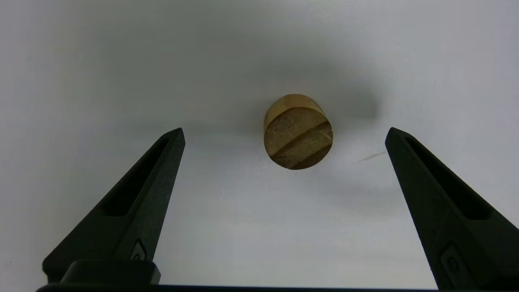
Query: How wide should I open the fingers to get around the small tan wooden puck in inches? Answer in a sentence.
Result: The span of the small tan wooden puck from edge to edge is 1.2in.
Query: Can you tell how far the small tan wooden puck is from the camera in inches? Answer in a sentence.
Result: The estimated depth of the small tan wooden puck from the camera is 4.6in.
